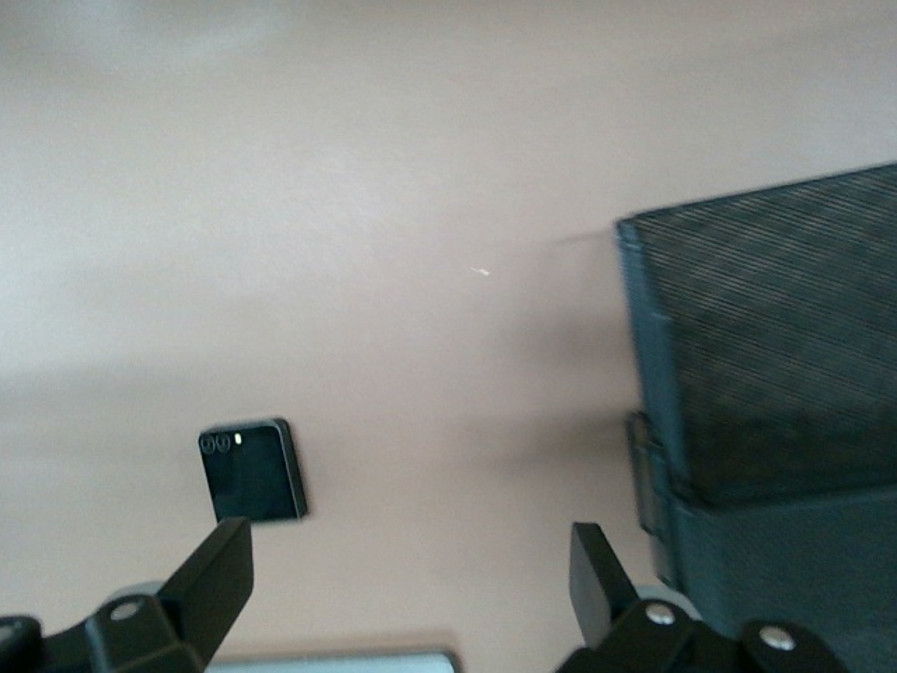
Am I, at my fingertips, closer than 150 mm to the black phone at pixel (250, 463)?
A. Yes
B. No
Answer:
B
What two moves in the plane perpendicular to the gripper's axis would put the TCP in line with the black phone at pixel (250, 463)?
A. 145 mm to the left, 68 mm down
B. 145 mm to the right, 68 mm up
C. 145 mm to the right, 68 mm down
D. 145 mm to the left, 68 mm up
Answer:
A
